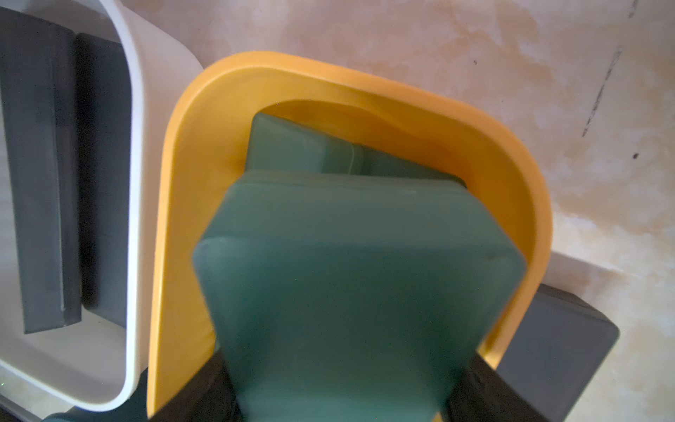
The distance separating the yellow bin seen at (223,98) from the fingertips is 11 centimeters.
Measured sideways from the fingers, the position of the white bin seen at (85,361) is 20 centimeters to the left.
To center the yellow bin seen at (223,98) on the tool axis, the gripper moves 5 centimeters to the left and 8 centimeters up.
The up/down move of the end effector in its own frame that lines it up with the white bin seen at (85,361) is 10 centimeters down.
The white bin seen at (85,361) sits 19 centimeters from the camera.
